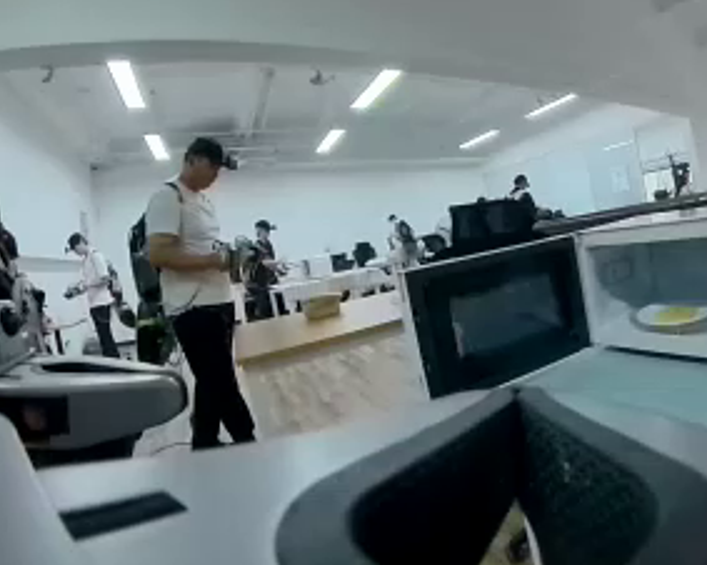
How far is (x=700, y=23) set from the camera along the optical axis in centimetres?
257.8

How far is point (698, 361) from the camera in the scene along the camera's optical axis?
470mm

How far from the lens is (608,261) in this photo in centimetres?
70.8

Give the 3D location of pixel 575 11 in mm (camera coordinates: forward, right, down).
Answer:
(2507, 1904, -2549)

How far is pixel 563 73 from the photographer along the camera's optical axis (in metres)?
2.528

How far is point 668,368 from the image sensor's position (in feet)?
1.637

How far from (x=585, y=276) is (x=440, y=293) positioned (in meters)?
0.310

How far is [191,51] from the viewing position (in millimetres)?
1919

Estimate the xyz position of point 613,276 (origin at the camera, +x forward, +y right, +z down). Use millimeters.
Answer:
(716, 569, 9)

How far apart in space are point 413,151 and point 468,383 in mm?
5272

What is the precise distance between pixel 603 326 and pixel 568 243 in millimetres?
192

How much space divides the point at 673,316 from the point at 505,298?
0.334m

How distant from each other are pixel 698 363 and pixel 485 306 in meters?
0.394

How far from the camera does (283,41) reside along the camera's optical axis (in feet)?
6.405

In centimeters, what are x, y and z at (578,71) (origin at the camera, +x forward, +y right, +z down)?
(257.5, 188.8, -187.3)

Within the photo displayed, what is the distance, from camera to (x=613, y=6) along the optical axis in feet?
8.560

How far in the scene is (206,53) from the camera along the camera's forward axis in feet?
6.442
